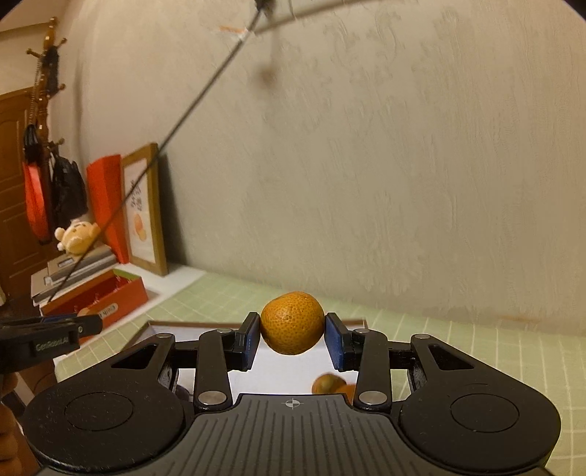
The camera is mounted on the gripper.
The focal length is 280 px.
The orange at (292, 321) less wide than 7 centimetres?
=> Yes.
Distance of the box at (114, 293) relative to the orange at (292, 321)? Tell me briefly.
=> From the orange at (292, 321) to the box at (114, 293) it is 492 millimetres.
